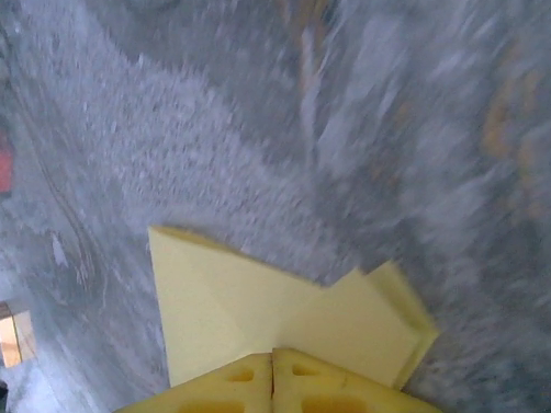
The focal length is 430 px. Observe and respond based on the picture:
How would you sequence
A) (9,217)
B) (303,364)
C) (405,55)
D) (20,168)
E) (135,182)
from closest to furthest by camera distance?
(405,55) → (303,364) → (135,182) → (20,168) → (9,217)

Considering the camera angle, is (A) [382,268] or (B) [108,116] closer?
(A) [382,268]

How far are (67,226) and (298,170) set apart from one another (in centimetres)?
15.6

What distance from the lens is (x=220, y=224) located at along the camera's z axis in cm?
10.2

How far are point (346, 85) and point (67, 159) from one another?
145 millimetres

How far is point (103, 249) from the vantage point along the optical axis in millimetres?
167

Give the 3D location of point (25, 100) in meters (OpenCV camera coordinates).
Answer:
(-0.119, -0.051, 0.202)

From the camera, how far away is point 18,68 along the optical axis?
199mm

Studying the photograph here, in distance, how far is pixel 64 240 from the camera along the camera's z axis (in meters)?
0.207

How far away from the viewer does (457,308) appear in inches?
2.43

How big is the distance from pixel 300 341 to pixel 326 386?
14mm

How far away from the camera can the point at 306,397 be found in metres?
0.071

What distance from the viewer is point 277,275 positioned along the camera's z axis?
0.089m

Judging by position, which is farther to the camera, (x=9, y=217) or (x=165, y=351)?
(x=9, y=217)

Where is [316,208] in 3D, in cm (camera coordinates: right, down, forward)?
(0.7, 0.0, 7.8)

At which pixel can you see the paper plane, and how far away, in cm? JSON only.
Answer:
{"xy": [235, 303], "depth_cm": 10.0}

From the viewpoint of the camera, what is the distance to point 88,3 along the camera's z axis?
128 millimetres
